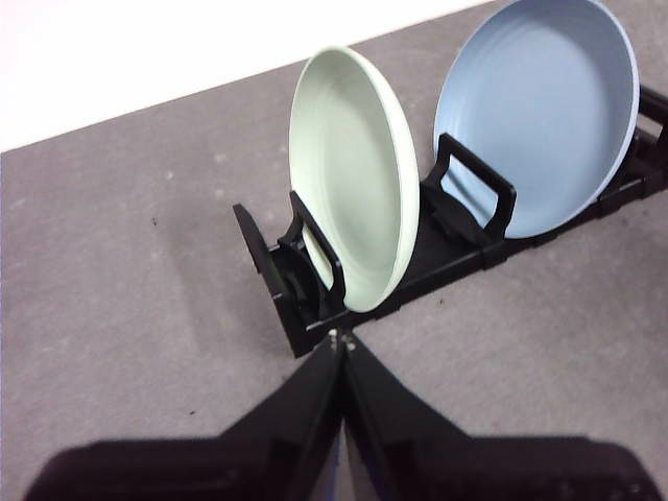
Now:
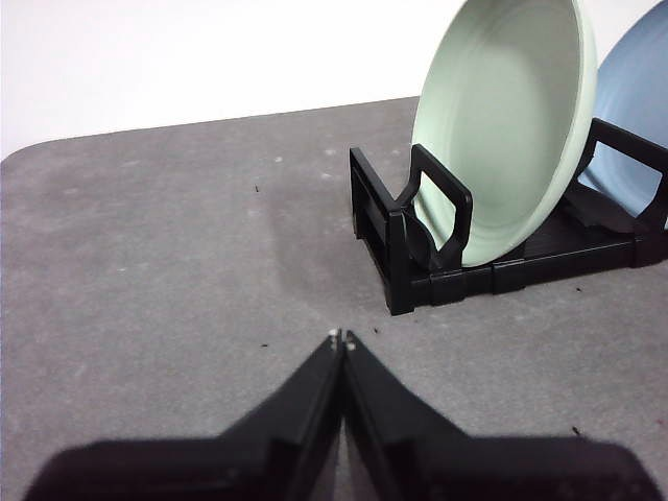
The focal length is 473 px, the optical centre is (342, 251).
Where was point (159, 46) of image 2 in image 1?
[9, 62]
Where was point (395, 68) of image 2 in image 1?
[269, 36]
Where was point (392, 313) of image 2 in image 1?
[296, 356]
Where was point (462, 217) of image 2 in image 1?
[337, 276]
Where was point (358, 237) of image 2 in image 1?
[259, 271]
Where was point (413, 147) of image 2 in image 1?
[291, 192]
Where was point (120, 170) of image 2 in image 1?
[9, 215]
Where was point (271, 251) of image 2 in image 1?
[182, 301]
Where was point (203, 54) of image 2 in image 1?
[60, 61]
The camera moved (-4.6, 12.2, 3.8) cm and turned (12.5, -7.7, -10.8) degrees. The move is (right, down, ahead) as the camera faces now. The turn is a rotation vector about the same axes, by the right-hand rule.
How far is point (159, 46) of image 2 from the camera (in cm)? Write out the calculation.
In image 1: (9, 62)
Lens distortion: small
With the camera's turn undone = (9, 62) rotated by (-12.5, 7.7, 10.8) degrees = (140, 138)
Disparity in y = 138 - 46 = 92 px
Pixels from centre = 138 - 251 = -113 px
Depth = (focal length * move down - pixels from centre * move ahead) / disparity = (473 * 12.2 - (-113) * 3.8) / 92 = (5770.6 - (-429.4)) / 92 = 6200 / 92 = 67.4 cm
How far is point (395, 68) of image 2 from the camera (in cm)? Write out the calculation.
In image 1: (269, 36)
Lens distortion: small
With the camera's turn undone = (269, 36) rotated by (-12.5, 7.7, 10.8) degrees = (365, 148)
Disparity in y = 148 - 68 = 80 px
Pixels from centre = 148 - 251 = -103 px
Depth = (focal length * move down - pixels from centre * move ahead) / disparity = (473 * 12.2 - (-103) * 3.8) / 80 = (5770.6 - (-391.4)) / 80 = 6162 / 80 = 77.0 cm
